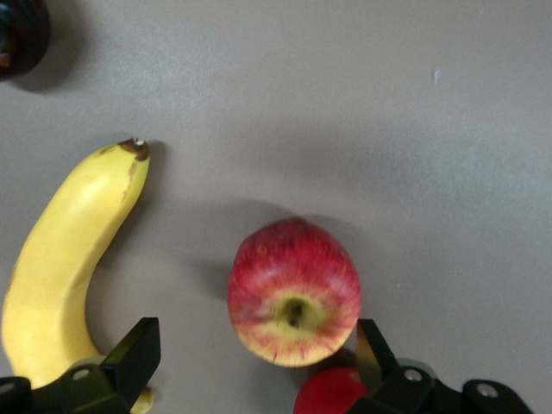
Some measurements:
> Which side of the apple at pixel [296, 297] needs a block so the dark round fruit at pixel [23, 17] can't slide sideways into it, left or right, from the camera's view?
Left
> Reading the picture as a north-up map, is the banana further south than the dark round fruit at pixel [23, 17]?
Yes
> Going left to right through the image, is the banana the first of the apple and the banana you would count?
Yes
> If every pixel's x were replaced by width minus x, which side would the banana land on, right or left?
Right
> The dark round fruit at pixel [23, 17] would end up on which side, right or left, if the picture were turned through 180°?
Right
